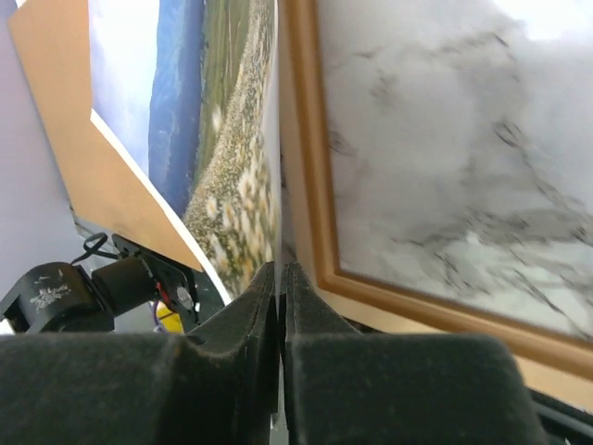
camera to the sheet located at 232,139 distance pls
No need to be exact. Write numbers in words.
Answer:
ten inches
How far does the camera sit from pixel 214,50? No need to be exact. Write numbers in words.
Answer:
ten inches
whats closer to the camera pixel 547,53 or pixel 192,286
Answer:
pixel 547,53
For my depth test, please say which of pixel 548,212 and pixel 207,275 is the farther object.
Answer:
pixel 207,275
Work out how far pixel 436,196 is from the camera's viewpoint. No need to be exact. Write numbers in words.
Answer:
seven inches
Pixel 436,196 to the sheet located at 232,139, how far? No need to be exact. Write numbers in words.
Answer:
six inches
Work out how far pixel 548,212 is from pixel 192,286. No need to be exact. Write numbers in words.
Answer:
fourteen inches
